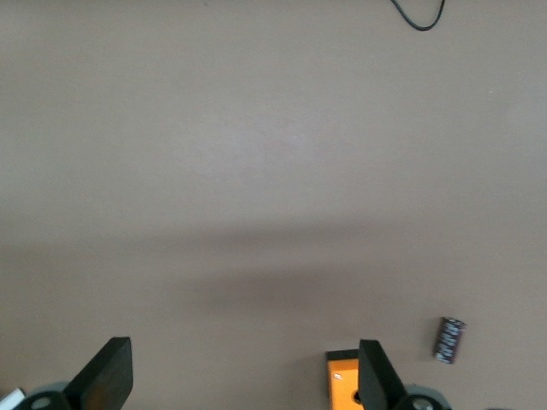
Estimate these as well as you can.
- camera depth of the point at x=237, y=288 (mm): 566
- depth to the orange box at x=344, y=387 (mm): 521
- distance the small black cylinder at x=449, y=339 to the orange box at x=344, y=387 (mm): 173
- the small black cylinder at x=449, y=339 distance to camera (mm): 559
- estimated depth of the point at x=186, y=360 (mm): 571
- the point at x=439, y=352 camera distance (mm): 564
- distance from the point at x=218, y=49 to the point at x=237, y=288 (mm): 342
